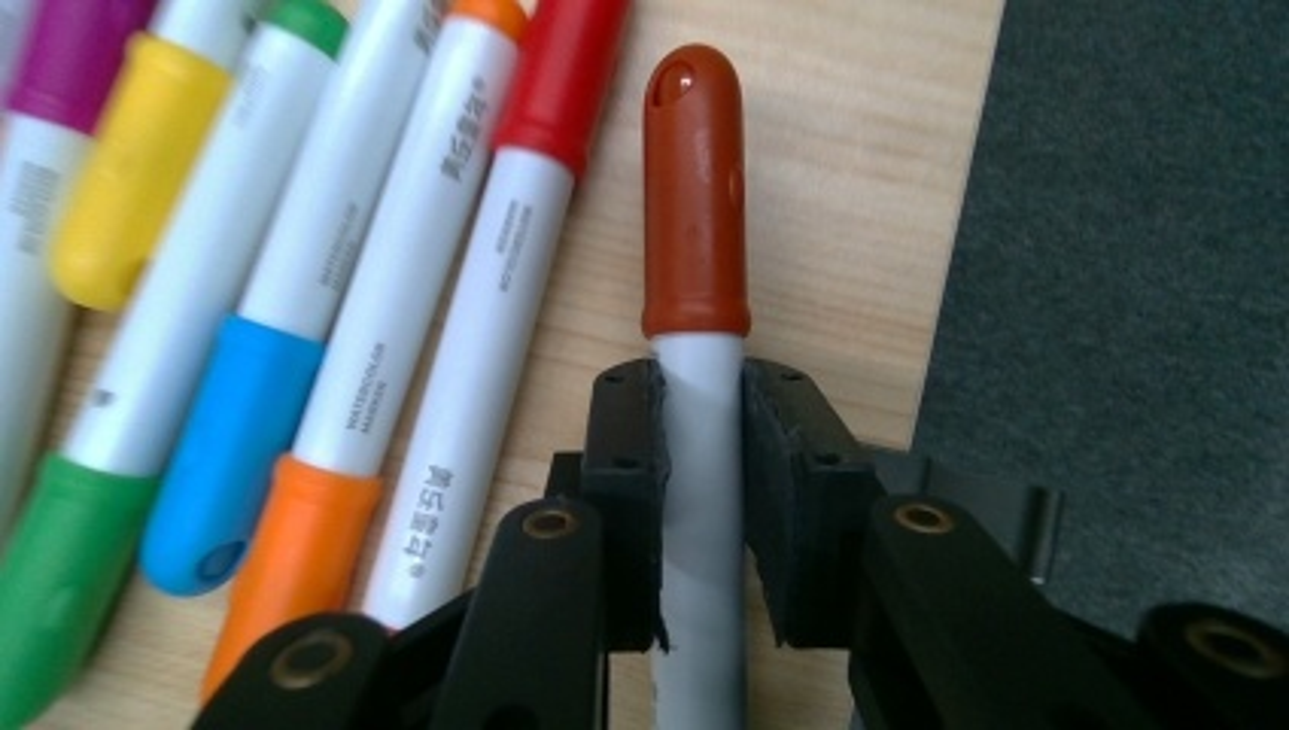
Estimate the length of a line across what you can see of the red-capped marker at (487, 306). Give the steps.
Physical span: about 1.4 cm
Opposite edges: (455, 297), (534, 320)
Span in pixels = sqrt((534 - 455)^2 + (320 - 297)^2) = 82 px
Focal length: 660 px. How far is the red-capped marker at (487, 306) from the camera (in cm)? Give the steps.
Depth = focal length * physical span / span in pixels = 660 * 1.4 / 82 = 11.3 cm
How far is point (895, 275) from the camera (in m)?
0.12
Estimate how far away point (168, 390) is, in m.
0.11
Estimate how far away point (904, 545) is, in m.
0.06
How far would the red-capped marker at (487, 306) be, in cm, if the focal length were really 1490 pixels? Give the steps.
Depth = focal length * physical span / span in pixels = 1490 * 1.4 / 82 = 25.4 cm
